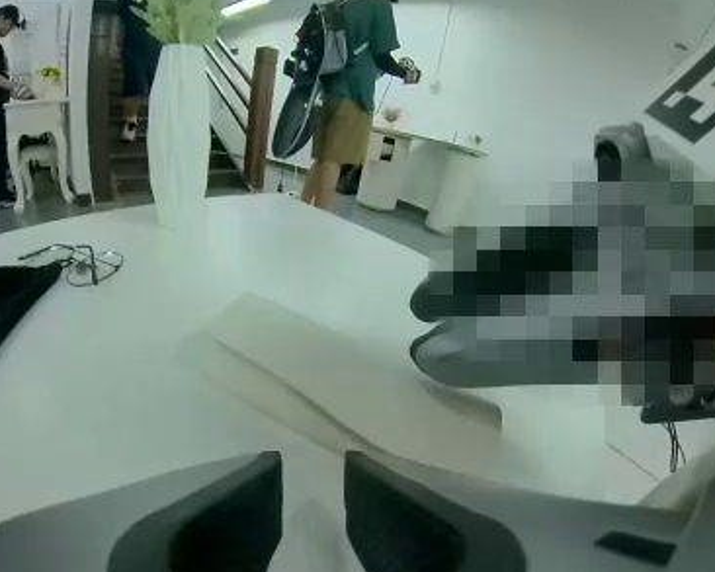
estimated depth of the surface at [264, 321] - 221 mm
the surface at [258, 319] compared to the surface at [335, 571], nearer - The surface at [335, 571]
camera depth of the surface at [327, 457] - 139 mm
